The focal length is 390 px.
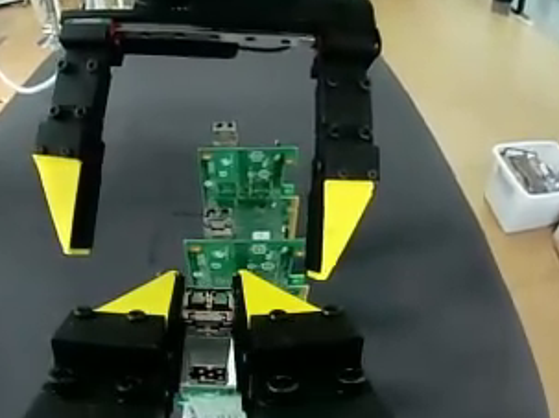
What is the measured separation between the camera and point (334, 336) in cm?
8.2

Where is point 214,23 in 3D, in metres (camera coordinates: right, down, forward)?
(-0.024, -0.071, 0.137)

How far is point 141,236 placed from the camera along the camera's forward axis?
1.238ft

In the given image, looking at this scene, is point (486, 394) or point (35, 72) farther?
point (35, 72)

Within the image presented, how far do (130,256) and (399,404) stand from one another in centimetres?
27.5

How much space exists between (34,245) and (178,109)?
28.6 centimetres

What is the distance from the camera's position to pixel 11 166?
0.44 m

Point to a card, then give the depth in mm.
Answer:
[242,260], 211 mm

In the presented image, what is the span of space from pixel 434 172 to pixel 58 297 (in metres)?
0.43

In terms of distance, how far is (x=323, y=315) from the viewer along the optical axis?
9.1cm

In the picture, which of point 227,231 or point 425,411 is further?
point 425,411

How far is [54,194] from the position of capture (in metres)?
0.13

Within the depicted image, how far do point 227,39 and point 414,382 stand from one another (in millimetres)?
278

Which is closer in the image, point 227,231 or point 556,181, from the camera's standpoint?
point 227,231

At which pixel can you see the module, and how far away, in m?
(207, 341), 0.113 m

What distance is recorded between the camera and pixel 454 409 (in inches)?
10.07

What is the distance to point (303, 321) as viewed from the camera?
89 millimetres

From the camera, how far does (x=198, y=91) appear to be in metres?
0.57

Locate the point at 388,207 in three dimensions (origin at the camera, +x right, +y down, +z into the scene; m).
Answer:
(0.117, 0.001, 0.410)
